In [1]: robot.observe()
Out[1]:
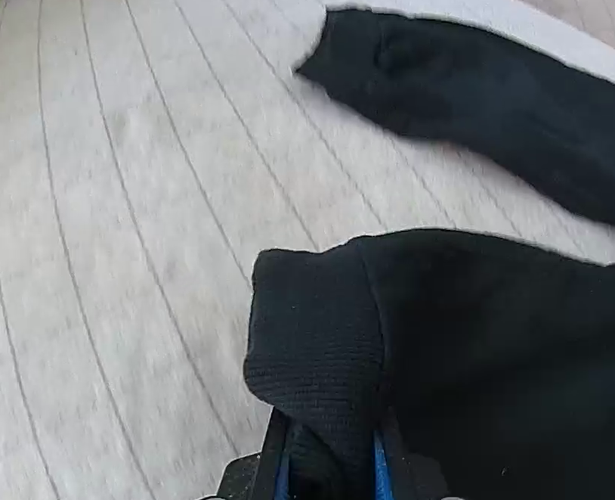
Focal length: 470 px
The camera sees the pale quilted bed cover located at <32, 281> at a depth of 6.8 inches.
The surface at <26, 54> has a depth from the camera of 10.0 inches.
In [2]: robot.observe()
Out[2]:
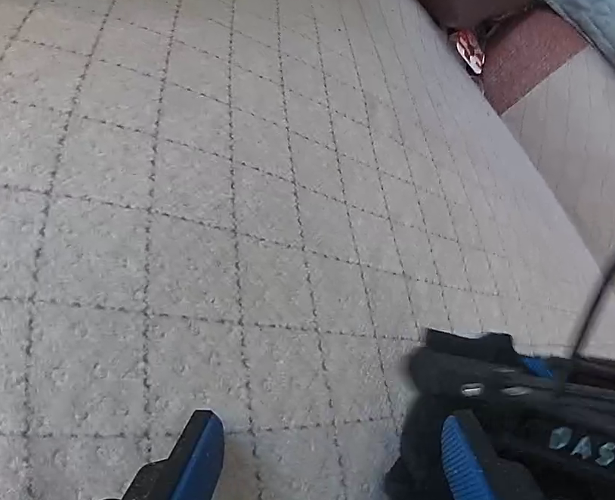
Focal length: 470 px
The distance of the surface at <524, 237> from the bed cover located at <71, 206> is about 14.6 inches.
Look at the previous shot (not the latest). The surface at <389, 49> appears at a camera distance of 10.5 inches.
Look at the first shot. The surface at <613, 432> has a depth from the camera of 5.2 inches.
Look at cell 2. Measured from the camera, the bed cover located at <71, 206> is 5.1 inches away.
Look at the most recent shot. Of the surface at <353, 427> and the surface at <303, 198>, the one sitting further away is the surface at <303, 198>.
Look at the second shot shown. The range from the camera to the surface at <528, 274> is 13.9 inches.
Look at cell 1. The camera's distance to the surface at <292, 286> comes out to 5.2 inches.
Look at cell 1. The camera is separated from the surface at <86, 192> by 7.9 inches.
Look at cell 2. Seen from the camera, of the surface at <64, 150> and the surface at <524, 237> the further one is the surface at <524, 237>.
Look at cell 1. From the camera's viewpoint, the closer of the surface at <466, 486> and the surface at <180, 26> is the surface at <466, 486>.
